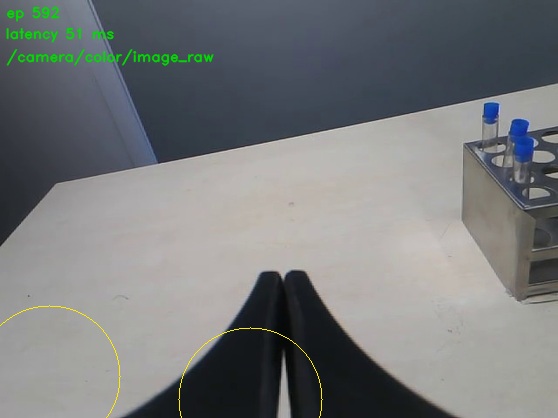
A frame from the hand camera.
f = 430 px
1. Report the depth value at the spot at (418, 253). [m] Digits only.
0.402
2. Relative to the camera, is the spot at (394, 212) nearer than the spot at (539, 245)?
No.
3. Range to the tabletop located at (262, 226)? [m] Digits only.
0.494
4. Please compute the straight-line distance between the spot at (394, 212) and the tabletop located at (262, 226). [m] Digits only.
0.148
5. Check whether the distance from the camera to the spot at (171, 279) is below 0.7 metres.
Yes.
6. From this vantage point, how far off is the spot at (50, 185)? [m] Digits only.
0.958
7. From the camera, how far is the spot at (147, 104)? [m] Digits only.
0.869
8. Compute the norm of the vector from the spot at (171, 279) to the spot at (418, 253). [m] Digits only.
0.247
